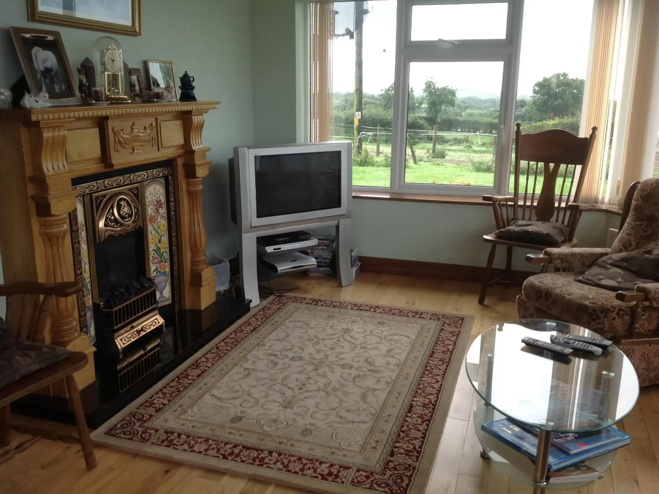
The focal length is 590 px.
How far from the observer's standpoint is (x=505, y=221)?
14.2ft

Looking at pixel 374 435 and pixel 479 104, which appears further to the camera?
pixel 479 104

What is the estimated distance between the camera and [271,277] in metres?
4.50

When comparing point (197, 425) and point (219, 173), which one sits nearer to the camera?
point (197, 425)

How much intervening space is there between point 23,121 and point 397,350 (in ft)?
7.03

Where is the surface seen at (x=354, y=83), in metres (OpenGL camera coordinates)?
(0.20, 1.30, -4.67)

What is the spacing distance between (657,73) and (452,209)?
1.61 meters

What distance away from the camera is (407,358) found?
3189 mm

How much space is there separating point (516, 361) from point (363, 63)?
10.00ft

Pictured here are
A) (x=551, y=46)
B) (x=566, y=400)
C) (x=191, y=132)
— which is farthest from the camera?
(x=551, y=46)

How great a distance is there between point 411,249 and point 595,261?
154 centimetres

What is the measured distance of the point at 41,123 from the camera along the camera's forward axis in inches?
90.8

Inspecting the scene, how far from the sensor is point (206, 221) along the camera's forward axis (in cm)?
420

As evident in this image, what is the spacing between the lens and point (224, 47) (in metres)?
4.25

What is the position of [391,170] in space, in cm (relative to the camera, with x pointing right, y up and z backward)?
(50, 62, -477)

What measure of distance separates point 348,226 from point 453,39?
5.30 ft

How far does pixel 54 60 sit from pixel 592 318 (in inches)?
109

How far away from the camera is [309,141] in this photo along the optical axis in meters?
4.80

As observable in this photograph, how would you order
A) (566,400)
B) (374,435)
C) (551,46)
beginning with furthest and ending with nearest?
(551,46) → (374,435) → (566,400)

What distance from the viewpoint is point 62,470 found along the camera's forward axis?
2.23 meters

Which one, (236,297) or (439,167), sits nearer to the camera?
(236,297)

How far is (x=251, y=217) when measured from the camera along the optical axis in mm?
3861

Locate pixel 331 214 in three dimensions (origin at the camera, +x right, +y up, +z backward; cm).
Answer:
(2, 24, -426)
